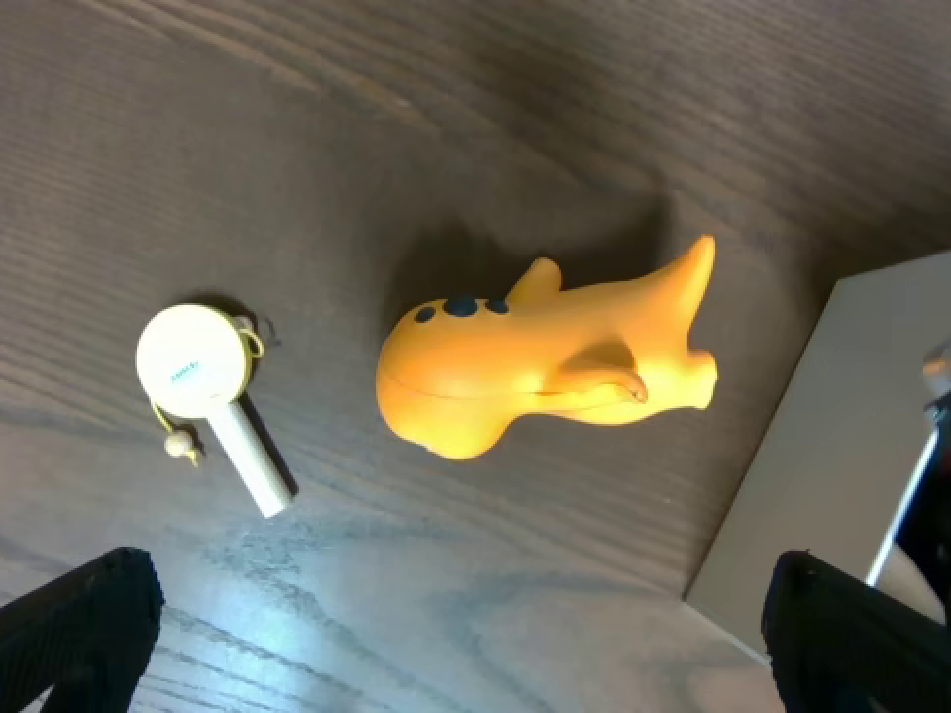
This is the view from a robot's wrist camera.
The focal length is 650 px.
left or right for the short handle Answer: left
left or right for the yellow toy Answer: right
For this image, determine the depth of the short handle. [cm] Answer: 28.6
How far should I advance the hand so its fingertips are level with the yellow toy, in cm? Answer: 15.3
